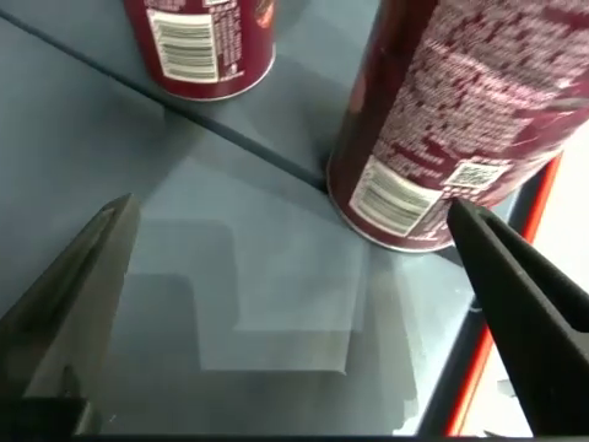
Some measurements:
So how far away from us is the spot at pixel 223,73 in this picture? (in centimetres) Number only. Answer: 17.7
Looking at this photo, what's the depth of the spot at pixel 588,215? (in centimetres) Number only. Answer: 18.9
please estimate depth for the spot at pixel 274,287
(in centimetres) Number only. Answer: 15.8
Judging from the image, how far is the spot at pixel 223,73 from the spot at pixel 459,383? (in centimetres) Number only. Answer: 15.6
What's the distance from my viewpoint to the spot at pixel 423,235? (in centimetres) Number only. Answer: 15.0
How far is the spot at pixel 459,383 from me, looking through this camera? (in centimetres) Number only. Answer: 15.0
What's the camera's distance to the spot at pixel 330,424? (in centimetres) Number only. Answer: 13.7
